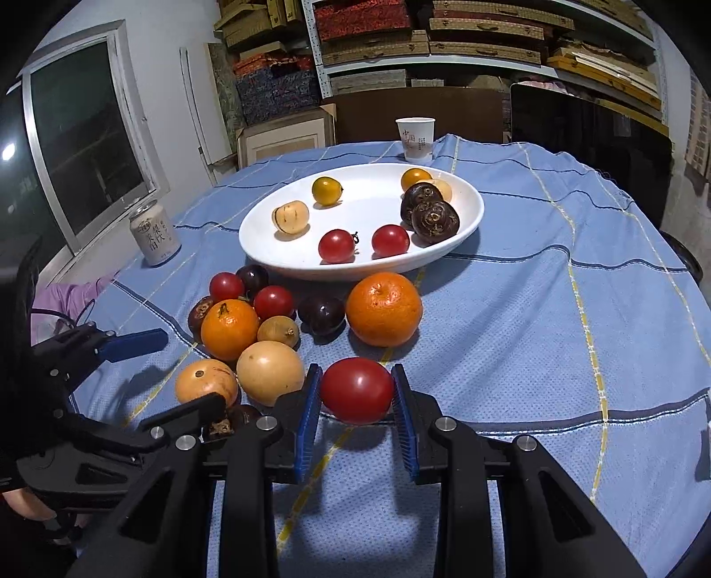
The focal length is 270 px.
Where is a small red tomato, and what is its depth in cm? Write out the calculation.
Position in the image: (391, 239)
Endpoints: (371, 244), (408, 236)
Apparent span = √((408 − 371)² + (244 − 236)²) = 38 px
True span ≈ 3.1 cm
Distance = focal length × true span ÷ apparent span = 270 × 3.1 ÷ 38 = 22.0 cm
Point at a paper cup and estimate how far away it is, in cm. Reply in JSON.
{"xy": [416, 129], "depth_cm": 40.9}
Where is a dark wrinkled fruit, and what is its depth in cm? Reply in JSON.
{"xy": [435, 219], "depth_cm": 21.9}
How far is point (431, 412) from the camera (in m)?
0.087
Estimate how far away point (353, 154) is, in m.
0.538
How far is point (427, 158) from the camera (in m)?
0.454
